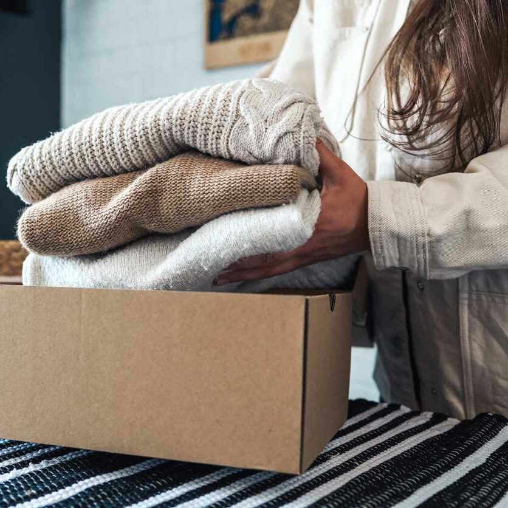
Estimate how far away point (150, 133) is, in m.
0.471
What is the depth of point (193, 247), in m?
0.485
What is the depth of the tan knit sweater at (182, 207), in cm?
46.8
